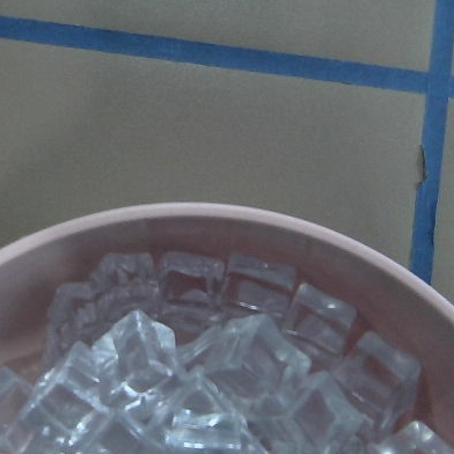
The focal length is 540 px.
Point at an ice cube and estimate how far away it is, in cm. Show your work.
Location: (376, 374)
Endpoints: (344, 359), (406, 413)
Size in the image = √((406 - 344)² + (413 - 359)²) = 82 px
Real size ≈ 2.7 cm
Distance = focal length · real size / size in the image = 540 · 2.7 / 82 = 17.8 cm
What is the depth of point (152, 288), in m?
0.183
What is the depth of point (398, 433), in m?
0.177
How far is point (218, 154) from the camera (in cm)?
23.4
